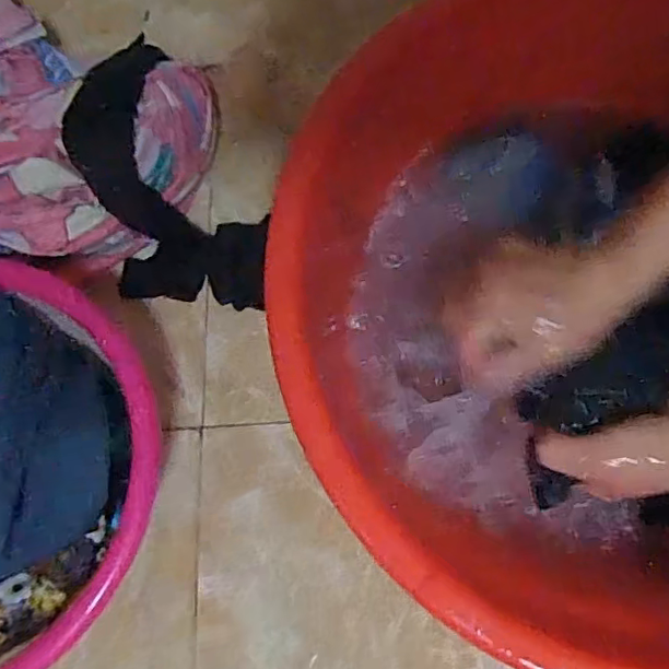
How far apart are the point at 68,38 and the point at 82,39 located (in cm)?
1.4

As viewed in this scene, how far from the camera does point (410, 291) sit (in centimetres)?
53.1

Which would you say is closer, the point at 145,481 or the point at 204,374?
the point at 145,481

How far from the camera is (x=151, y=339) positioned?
57.7 cm

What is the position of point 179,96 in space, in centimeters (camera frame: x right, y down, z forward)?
(-12.6, -19.9, 54.5)

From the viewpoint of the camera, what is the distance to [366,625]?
49.2 cm

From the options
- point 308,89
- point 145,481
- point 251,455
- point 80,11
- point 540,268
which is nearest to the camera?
point 540,268

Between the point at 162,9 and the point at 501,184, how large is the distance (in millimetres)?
436

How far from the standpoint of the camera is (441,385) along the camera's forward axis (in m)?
0.489

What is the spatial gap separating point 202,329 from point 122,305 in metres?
0.071

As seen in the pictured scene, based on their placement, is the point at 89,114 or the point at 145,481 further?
the point at 89,114

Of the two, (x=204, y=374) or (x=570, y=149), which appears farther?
(x=204, y=374)

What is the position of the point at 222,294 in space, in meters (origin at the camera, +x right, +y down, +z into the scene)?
(-0.099, -0.036, 0.588)

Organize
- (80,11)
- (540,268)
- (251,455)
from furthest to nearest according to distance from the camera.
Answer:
(80,11), (251,455), (540,268)

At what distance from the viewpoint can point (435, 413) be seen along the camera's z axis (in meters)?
0.474

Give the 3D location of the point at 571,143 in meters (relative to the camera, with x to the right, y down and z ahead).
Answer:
(0.208, -0.165, 0.517)

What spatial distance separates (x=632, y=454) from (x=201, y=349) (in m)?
0.384

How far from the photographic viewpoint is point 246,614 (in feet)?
1.633

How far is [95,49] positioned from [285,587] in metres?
0.596

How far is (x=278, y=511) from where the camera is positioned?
524 millimetres

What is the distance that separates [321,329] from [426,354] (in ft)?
0.295

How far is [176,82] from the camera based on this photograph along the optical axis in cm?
54.9

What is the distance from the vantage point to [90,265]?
0.572 metres
